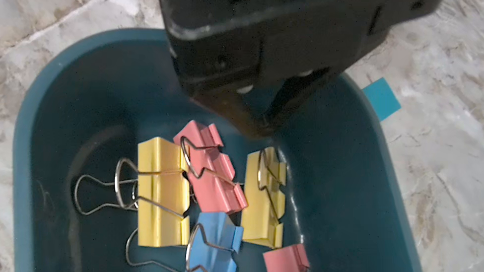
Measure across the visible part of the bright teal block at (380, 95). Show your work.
Real size ≈ 2.4 cm
Edge pixels: (373, 83), (391, 114)
Apparent size = √((391 - 373)² + (114 - 83)²) = 36 px
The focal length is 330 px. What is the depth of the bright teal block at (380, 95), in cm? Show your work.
Depth = focal length · real size / apparent size = 330 · 2.4 / 36 = 22.0 cm
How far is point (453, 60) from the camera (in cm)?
31.3
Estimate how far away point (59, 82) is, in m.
0.12
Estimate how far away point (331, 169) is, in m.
0.19
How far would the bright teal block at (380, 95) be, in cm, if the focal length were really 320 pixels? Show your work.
Depth = focal length · real size / apparent size = 320 · 2.4 / 36 = 21.3 cm
